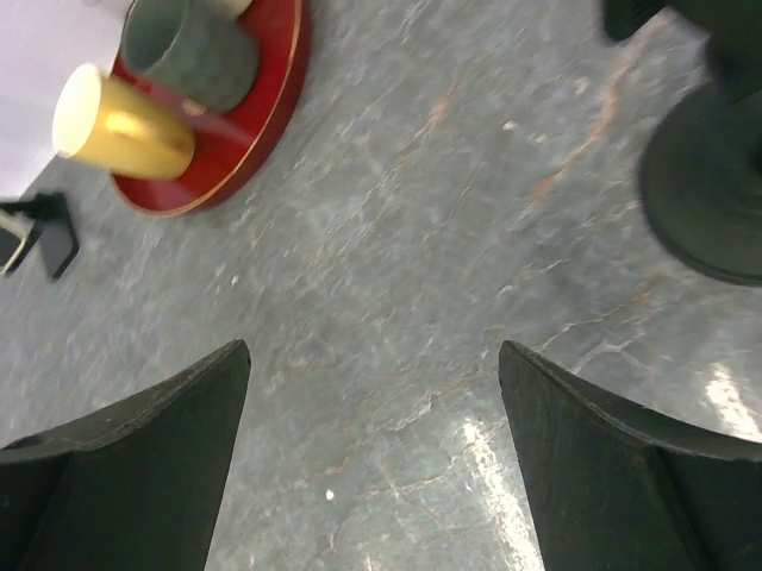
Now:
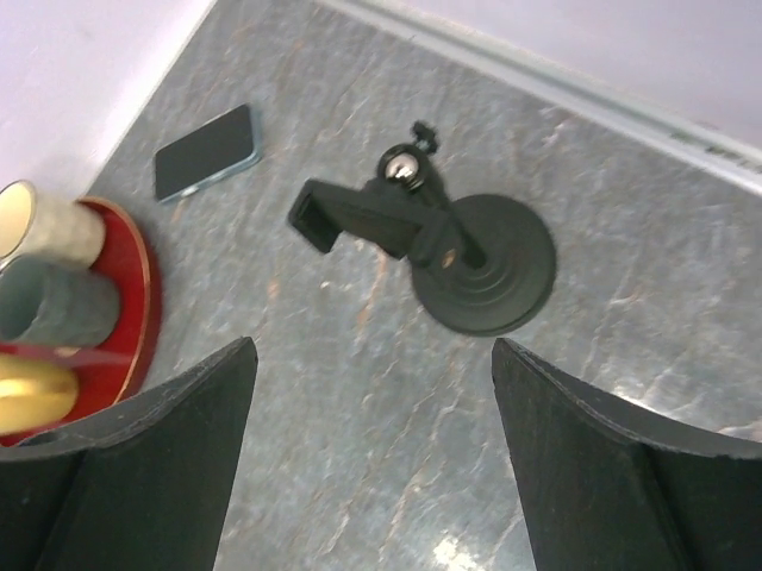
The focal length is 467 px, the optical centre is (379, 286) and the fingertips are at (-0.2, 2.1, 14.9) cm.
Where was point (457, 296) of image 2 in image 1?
[709, 207]
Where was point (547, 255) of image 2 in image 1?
out of view
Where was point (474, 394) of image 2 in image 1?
[659, 345]
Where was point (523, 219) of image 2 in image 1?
out of view
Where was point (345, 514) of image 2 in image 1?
[428, 403]
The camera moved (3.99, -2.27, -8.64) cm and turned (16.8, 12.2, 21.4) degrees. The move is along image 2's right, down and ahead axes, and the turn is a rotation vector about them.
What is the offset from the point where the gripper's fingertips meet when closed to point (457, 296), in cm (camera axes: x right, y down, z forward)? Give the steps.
Match in image 1: (709, 207)
Lens distortion: small
Without the rotation = (709, 207) rotated by (-16.8, -12.2, -21.4) degrees = (551, 261)
Parallax in x = 551 - 457 = 94 px
Pixels from centre = 551 - 379 = 172 px
Depth = (focal length · move right - pixels from centre · move ahead) / parallax = (467 · 3.99 - 172 · (-8.64)) / 94 = (1863.33 - (-1486.08)) / 94 = 3349.41 / 94 = 35.6 cm
Right of the camera = (x - centre x) · depth / focal length = (457 - 379) · 35.6 / 467 = 5.9 cm
Down from the camera = (y - centre y) · depth / focal length = (296 - 286) · 35.6 / 467 = 0.8 cm
Offset = (right, down, depth) - fingertips = (5.9, 0.8, 35.6) - (-0.2, 2.1, 14.9) = (6.1, -1.3, 20.7) cm
Between the fingers? no
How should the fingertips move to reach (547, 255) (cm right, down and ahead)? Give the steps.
Match in image 1: out of view, so can't triangulate
Depth by eye ≈ 33.2 cm
Right of the camera = (x - centre x) · depth / focal length = (547 - 379) · 33.2 / 467 = 11.9 cm
Down from the camera = (y - centre y) · depth / focal length = (255 - 286) · 33.2 / 467 = -2.2 cm
Offset = (right, down, depth) - fingertips = (11.9, -2.2, 33.2) - (-0.2, 2.1, 14.9) = (12.1, -4.3, 18.3) cm
Between the fingers? no
